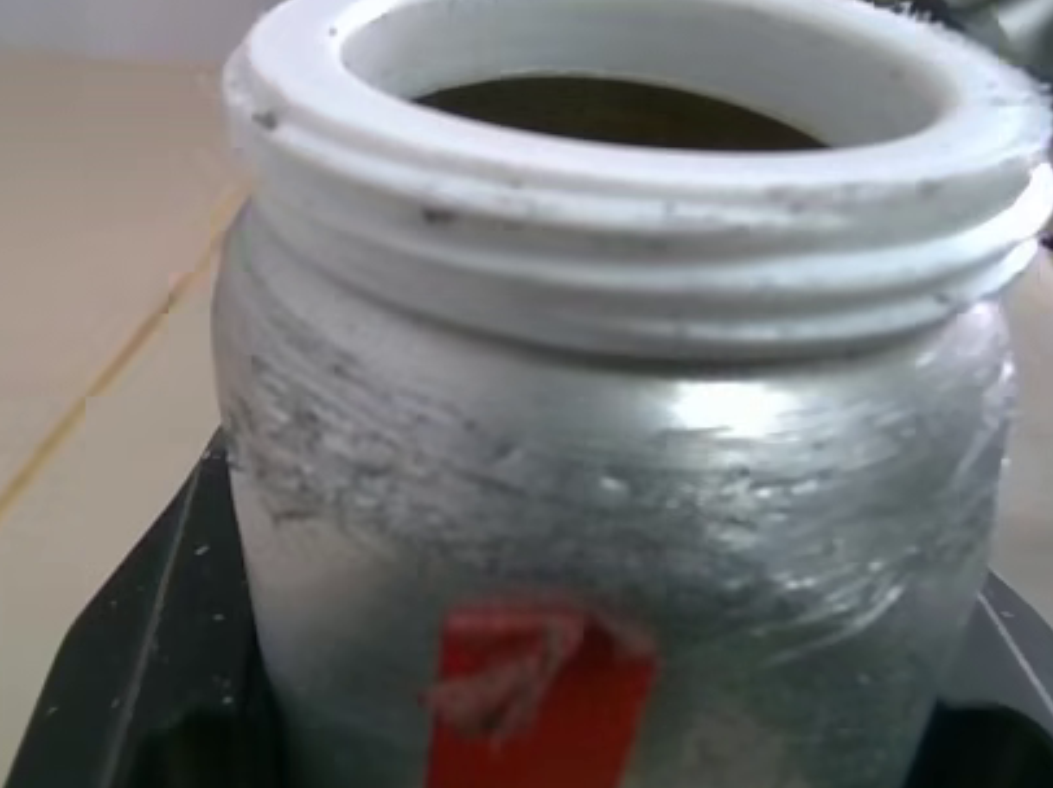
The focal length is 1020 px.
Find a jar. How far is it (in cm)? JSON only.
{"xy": [413, 343], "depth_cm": 5.4}
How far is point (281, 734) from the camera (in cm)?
6.3
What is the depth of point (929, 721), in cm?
6.2
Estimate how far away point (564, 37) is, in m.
0.067
